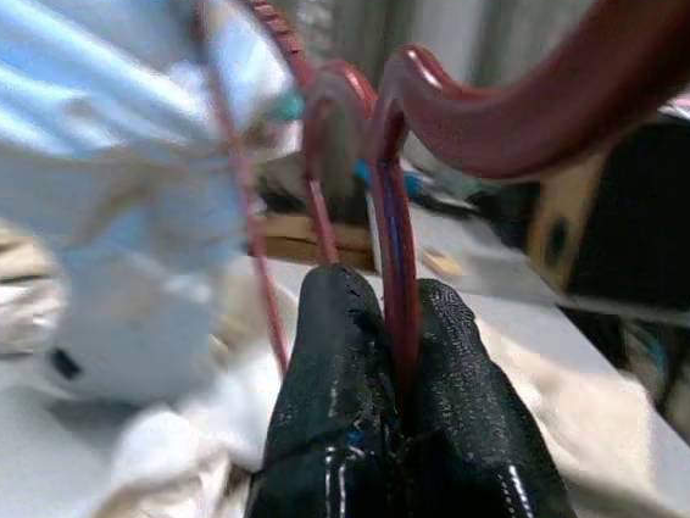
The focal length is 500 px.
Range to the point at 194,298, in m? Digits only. 0.335
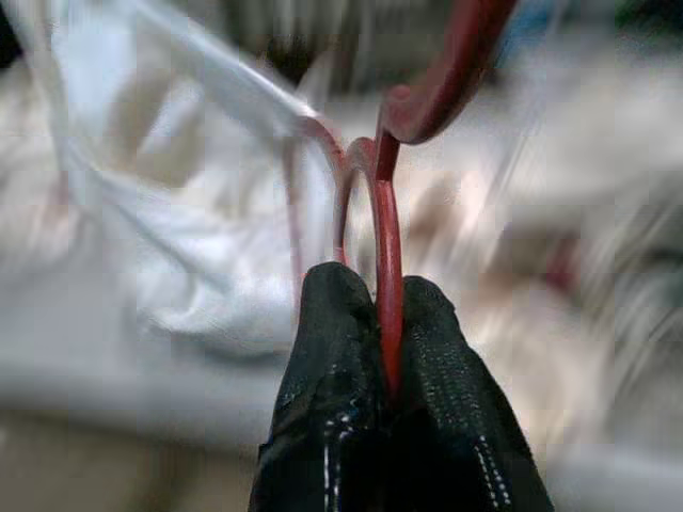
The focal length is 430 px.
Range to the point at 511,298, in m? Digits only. 0.267
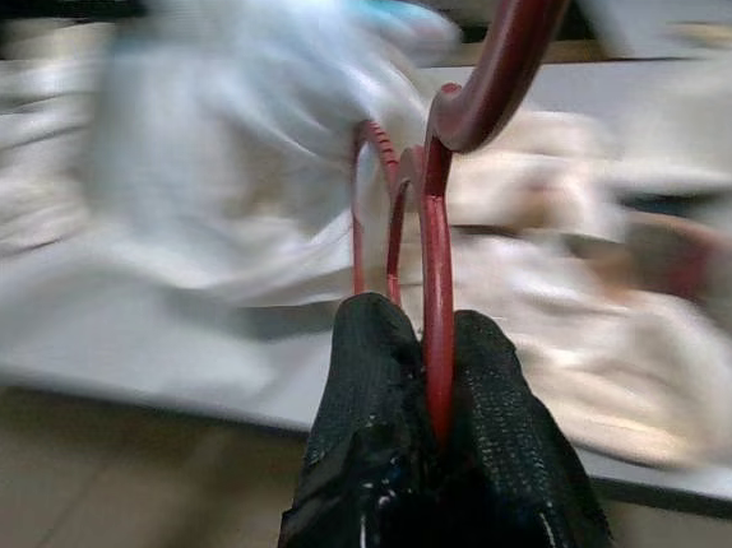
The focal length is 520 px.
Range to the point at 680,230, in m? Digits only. 0.270
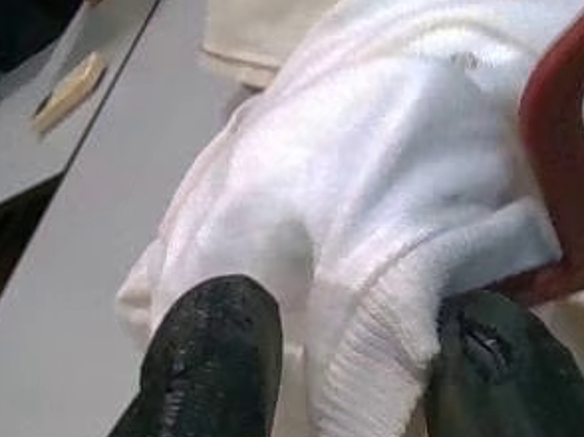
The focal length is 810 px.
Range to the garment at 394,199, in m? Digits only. 0.098
